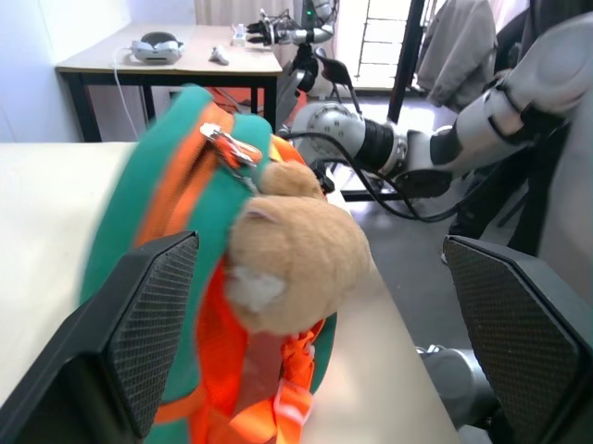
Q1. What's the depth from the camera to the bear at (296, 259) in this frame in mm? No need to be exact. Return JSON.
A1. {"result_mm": 173}

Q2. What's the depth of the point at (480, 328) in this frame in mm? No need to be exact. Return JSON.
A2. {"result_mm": 85}

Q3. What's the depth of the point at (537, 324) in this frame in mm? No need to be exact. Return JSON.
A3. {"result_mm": 66}

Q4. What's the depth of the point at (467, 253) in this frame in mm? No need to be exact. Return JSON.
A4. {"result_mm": 93}

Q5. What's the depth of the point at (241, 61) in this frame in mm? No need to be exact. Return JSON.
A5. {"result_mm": 1097}

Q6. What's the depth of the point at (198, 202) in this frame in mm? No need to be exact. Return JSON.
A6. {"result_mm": 178}

